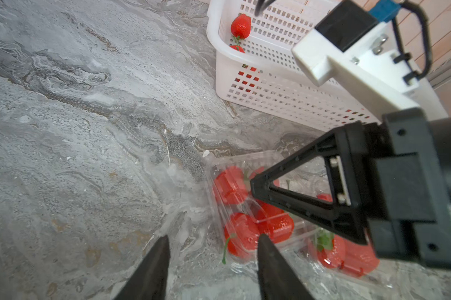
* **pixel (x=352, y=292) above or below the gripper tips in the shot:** Below
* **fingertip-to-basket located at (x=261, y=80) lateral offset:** 61 millimetres to the right
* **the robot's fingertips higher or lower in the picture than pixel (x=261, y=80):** Lower
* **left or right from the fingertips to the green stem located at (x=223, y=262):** Right
